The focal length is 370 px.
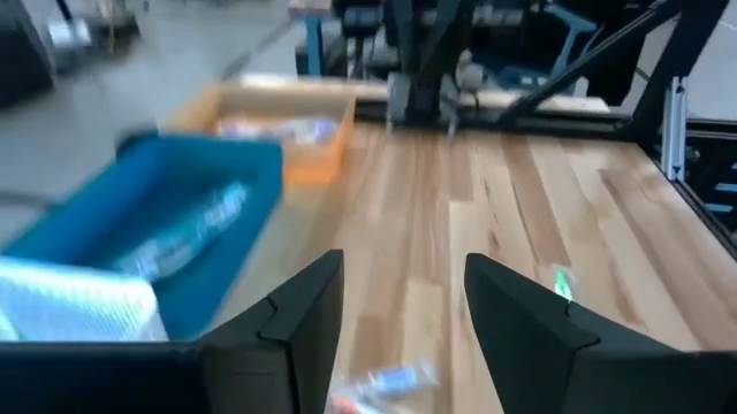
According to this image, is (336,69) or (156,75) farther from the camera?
(156,75)

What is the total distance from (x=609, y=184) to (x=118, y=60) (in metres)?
4.201

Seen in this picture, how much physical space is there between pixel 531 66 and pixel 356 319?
1626 mm

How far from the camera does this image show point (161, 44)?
3.822 m

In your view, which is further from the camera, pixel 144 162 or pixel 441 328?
pixel 144 162

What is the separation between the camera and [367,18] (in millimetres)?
370

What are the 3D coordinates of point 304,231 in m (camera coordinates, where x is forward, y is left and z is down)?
(0.448, 0.079, 0.026)

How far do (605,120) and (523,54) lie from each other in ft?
3.612

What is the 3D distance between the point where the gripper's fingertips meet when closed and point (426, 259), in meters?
0.310

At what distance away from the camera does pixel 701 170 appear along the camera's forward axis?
619mm

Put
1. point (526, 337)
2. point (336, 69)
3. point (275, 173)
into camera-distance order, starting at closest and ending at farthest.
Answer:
point (526, 337)
point (275, 173)
point (336, 69)

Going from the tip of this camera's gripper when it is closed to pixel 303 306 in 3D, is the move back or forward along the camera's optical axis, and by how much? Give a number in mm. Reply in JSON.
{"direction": "back", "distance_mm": 38}

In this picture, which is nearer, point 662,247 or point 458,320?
point 458,320

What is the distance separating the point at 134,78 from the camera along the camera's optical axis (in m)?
3.115

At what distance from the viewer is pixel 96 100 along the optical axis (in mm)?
2783

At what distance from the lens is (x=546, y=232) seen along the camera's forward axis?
1.471 ft

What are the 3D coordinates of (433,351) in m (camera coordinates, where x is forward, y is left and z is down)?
(0.327, -0.055, 0.124)

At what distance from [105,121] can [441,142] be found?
2.759m

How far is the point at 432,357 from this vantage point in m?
0.322

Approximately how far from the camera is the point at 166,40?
3.923 m

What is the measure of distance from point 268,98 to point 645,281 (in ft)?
1.976

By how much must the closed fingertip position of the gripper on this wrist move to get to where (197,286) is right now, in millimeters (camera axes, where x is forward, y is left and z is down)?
(199, 154, 45)

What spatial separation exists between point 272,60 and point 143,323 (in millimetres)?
3646

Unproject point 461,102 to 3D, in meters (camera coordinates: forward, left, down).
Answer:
(0.670, -0.163, -0.194)

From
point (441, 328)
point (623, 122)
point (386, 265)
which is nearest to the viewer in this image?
point (441, 328)

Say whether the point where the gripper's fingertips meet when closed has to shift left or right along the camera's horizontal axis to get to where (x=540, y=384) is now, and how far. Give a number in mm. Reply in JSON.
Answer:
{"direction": "right", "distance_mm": 21}

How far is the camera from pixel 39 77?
2.787 m
